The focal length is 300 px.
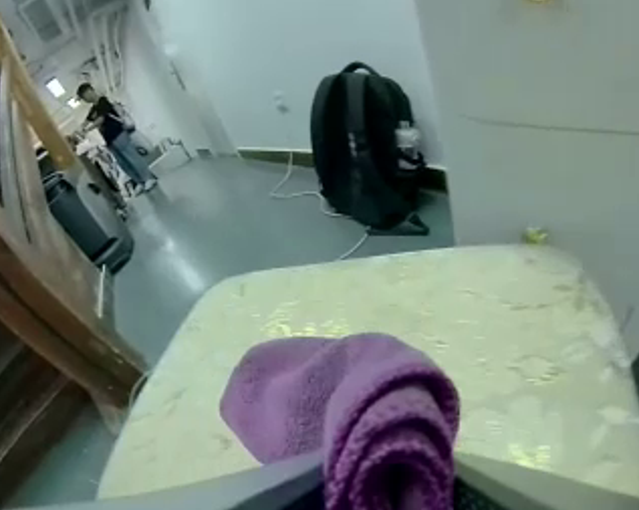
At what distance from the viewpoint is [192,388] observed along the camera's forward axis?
0.20 metres

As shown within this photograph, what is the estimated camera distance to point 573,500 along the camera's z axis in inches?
1.73

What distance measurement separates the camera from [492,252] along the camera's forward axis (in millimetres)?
186

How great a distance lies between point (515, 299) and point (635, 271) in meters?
0.23

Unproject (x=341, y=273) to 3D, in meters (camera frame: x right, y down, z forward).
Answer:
(0.017, 0.014, 0.232)

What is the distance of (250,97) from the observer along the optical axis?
1944mm

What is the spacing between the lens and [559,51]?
0.15m

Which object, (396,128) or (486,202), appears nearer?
(486,202)

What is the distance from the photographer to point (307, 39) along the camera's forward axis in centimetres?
117.1

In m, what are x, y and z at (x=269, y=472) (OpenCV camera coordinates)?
(-0.018, 0.065, 0.080)

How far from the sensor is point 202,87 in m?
2.58

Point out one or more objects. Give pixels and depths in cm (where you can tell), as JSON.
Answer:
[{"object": "pale gold patterned cushioned seat", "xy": [519, 319], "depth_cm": 13.7}, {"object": "purple knitted cloth", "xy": [379, 484]}]

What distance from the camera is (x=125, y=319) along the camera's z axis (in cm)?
135.5

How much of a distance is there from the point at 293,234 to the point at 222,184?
137.5cm

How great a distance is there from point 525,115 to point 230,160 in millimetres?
3074

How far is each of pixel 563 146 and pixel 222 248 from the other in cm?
142.8

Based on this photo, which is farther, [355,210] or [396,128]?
[355,210]

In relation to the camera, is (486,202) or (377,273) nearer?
(377,273)
